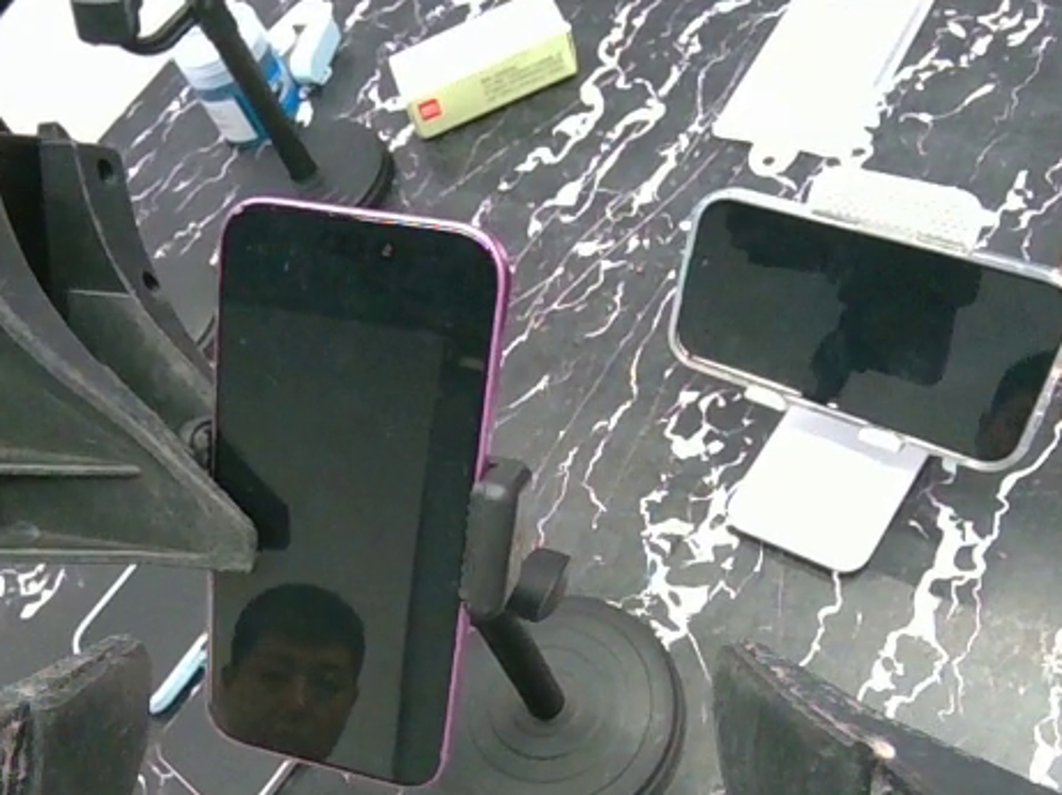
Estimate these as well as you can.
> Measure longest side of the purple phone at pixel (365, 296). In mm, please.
Somewhere around 141 millimetres.
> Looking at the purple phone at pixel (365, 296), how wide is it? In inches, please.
2.5 inches or so.
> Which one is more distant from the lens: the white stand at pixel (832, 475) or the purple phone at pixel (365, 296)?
I think the white stand.
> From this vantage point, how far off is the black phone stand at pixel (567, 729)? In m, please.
Maybe 0.426 metres.
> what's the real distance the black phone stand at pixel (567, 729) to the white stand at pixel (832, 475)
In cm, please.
My estimate is 16.6 centimetres.
